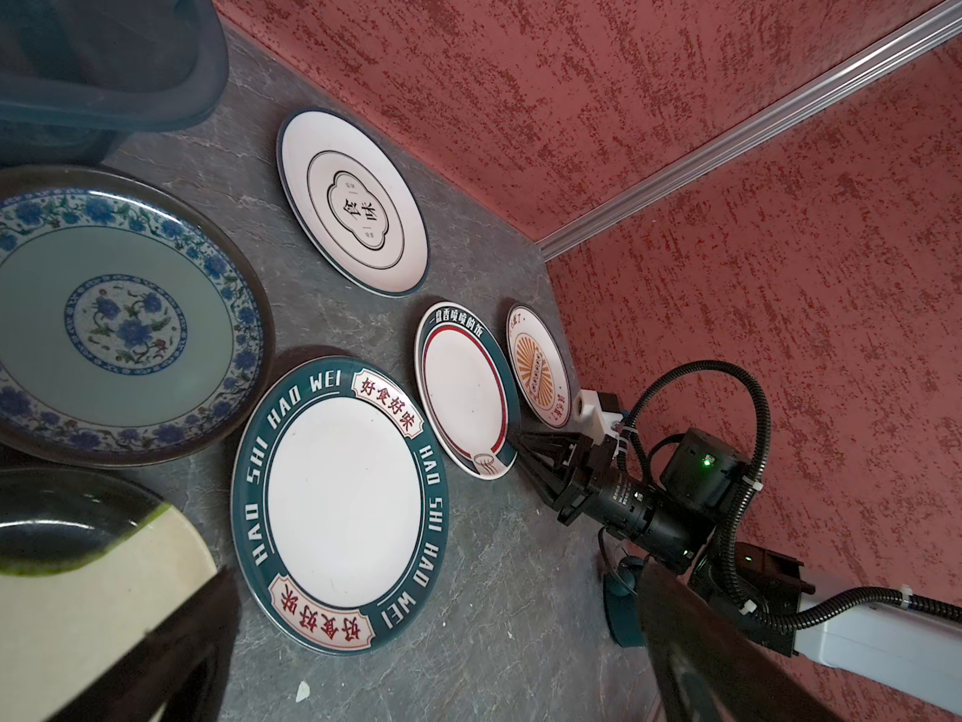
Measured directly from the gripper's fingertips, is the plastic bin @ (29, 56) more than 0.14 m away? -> yes
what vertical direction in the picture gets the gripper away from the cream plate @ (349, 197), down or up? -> down
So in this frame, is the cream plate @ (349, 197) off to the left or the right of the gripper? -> left
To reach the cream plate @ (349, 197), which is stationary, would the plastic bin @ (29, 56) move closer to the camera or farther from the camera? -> farther
